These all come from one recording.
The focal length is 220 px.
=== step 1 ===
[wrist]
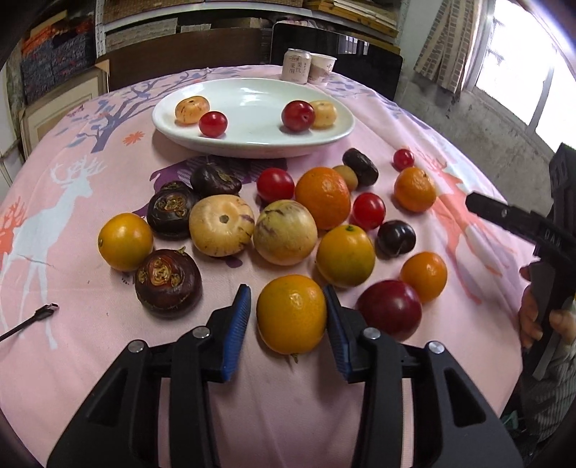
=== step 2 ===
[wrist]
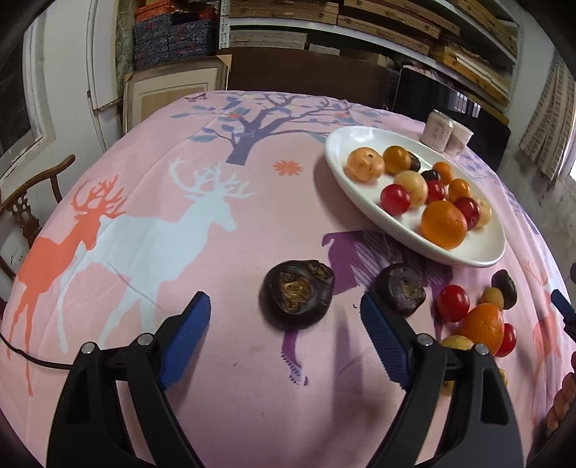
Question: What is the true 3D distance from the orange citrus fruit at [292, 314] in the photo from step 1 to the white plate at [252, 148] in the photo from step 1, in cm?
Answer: 13

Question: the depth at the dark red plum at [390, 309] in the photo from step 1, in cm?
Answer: 10

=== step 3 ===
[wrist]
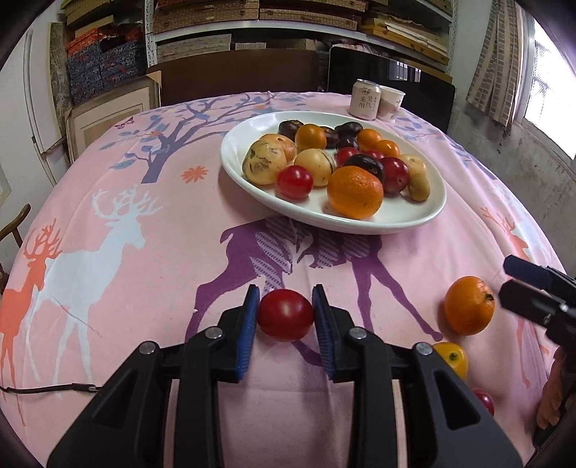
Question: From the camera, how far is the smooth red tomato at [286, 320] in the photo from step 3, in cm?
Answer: 11

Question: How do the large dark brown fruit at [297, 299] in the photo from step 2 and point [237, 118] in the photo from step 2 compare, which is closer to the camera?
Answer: large dark brown fruit at [297, 299] in the photo from step 2

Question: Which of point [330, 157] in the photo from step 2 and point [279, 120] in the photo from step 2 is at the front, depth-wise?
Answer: point [330, 157] in the photo from step 2

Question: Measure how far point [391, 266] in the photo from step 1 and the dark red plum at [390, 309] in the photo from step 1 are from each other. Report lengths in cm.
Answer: 6

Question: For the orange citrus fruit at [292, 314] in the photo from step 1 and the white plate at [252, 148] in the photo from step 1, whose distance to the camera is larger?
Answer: white plate

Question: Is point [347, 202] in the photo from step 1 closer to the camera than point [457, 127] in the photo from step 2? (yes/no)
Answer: yes

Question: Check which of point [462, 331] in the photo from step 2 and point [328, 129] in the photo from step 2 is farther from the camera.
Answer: point [328, 129] in the photo from step 2

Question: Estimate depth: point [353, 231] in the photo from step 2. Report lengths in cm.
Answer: 19

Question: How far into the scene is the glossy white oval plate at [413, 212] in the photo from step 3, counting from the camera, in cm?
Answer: 19

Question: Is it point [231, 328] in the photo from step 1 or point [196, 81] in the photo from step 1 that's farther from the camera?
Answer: point [196, 81] in the photo from step 1

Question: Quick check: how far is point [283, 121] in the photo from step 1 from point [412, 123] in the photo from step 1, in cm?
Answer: 33

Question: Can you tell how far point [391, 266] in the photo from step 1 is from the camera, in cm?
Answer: 15

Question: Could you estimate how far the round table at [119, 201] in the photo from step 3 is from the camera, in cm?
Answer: 20

